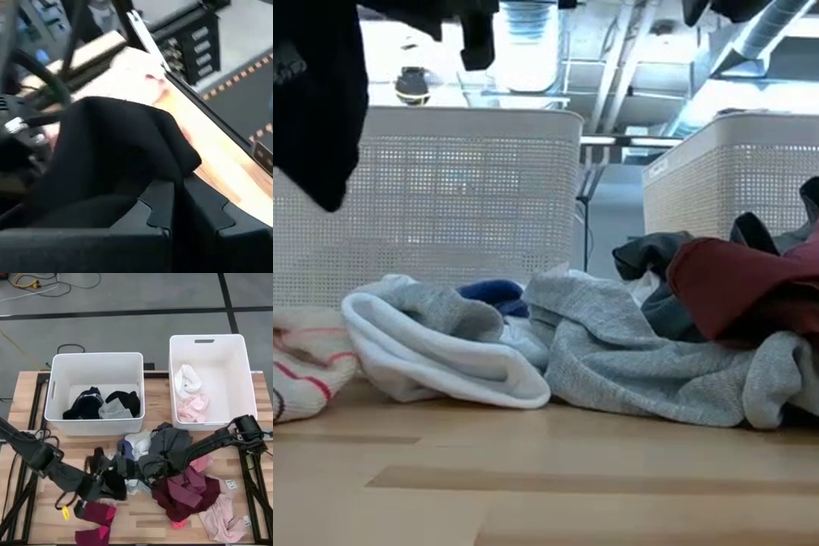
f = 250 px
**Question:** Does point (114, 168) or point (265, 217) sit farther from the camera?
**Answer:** I think point (265, 217).

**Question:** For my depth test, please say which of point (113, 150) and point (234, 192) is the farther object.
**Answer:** point (234, 192)

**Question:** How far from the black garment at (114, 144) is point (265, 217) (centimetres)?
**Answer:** Around 28.0 cm.

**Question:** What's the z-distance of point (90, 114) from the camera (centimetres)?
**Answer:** It's about 11.7 cm away.

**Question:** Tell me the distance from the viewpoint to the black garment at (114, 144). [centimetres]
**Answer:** It's about 11.5 cm away.

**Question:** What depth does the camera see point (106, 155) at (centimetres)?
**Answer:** It's 11.8 cm away.

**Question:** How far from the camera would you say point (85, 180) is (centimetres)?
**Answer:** 12.1 cm or so.

